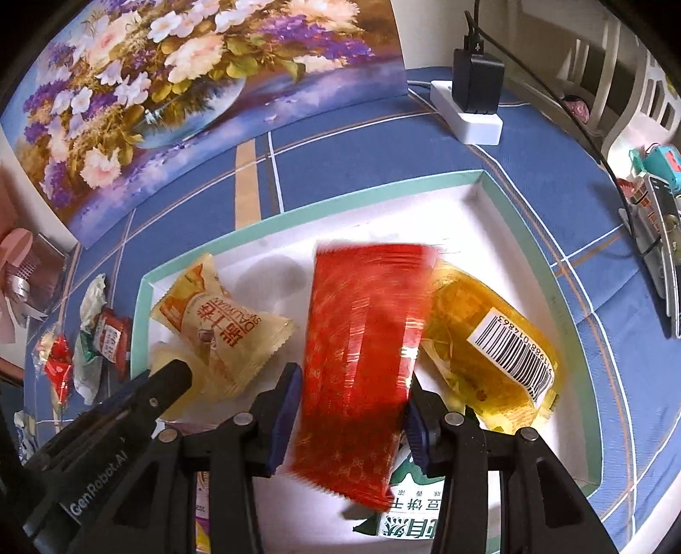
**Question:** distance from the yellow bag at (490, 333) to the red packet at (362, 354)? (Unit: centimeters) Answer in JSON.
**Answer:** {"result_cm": 5.5}

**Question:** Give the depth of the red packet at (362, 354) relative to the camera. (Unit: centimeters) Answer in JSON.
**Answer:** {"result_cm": 10.2}

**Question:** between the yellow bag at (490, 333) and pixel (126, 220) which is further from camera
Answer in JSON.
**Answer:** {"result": "pixel (126, 220)"}

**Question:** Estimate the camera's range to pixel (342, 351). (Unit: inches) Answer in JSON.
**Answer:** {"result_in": 4.1}

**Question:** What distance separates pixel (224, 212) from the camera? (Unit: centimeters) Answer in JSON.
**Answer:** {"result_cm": 22.9}

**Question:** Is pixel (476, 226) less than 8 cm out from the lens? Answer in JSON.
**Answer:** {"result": false}

